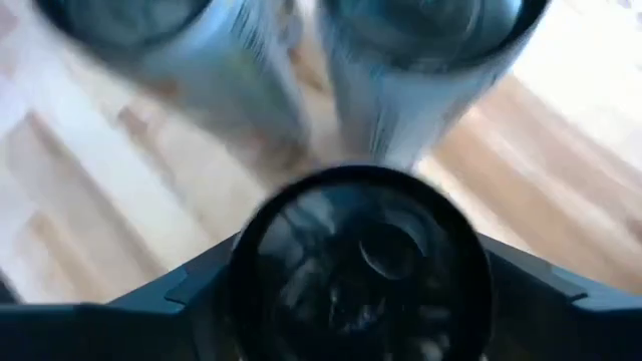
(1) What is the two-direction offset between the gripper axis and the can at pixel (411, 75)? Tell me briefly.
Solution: It needs 0.009m right and 0.052m up.
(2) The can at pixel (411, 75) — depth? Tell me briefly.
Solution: The can at pixel (411, 75) sits about 0.075m away.
